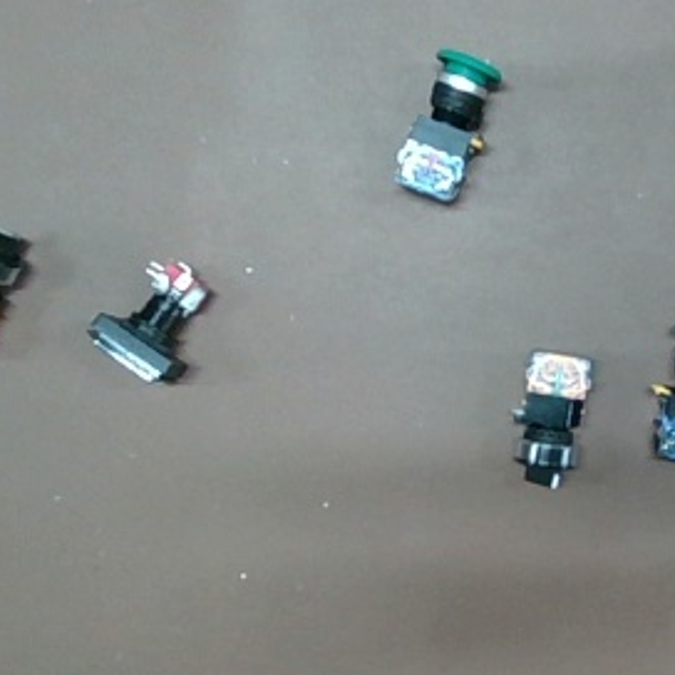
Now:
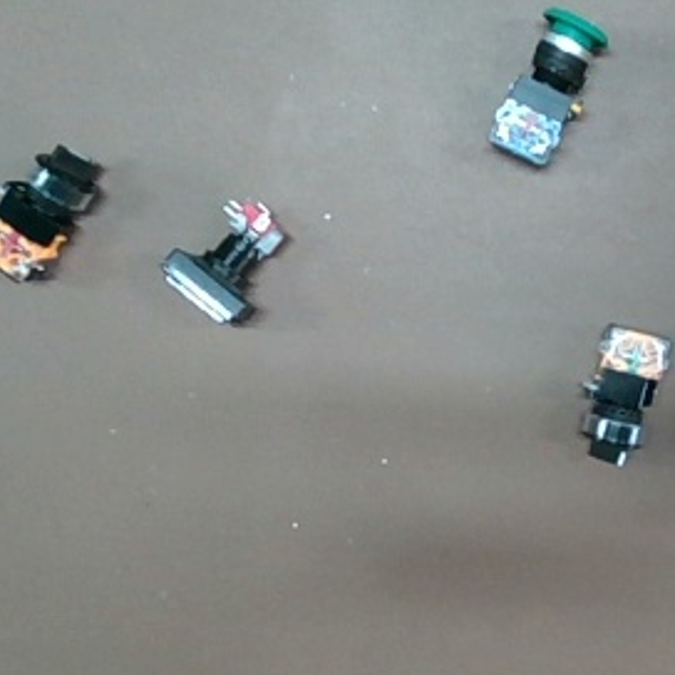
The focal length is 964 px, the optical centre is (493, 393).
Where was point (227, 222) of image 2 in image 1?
[150, 283]
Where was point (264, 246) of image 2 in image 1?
[188, 304]
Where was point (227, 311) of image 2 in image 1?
[155, 370]
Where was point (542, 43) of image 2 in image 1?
[437, 84]
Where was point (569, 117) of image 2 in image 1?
[471, 153]
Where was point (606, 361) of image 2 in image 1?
[531, 385]
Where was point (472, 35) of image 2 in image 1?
[373, 83]
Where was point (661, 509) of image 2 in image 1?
[603, 529]
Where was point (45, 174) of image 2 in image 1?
out of view
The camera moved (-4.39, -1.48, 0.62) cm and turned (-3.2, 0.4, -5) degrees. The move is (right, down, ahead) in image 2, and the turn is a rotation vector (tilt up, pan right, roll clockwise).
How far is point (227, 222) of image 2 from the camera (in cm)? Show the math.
Same point in image 1: (150, 283)
Lens distortion: small
With the camera's turn undone = (150, 283) rotated by (3.2, -0.4, 5) degrees = (153, 198)
Shift in x = 153 - 227 = -74 px
Pixels from centre = 153 - 493 = -340 px
Depth = (focal length · move right - pixels from centre · move ahead) / shift = (964 · (-4.39) - (-340) · 0.62) / (-74) = (-4231.96 - (-210.8)) / (-74) = -4021.16 / (-74) = 54.3 cm
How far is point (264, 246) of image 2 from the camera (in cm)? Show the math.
Same point in image 1: (188, 304)
Lens distortion: small
With the camera's turn undone = (188, 304) rotated by (3.2, -0.4, 5) degrees = (190, 222)
Shift in x = 190 - 264 = -74 px
Pixels from centre = 190 - 493 = -303 px
Depth = (focal length · move right - pixels from centre · move ahead) / shift = (964 · (-4.39) - (-303) · 0.62) / (-74) = (-4231.96 - (-187.86)) / (-74) = -4044.1 / (-74) = 54.6 cm
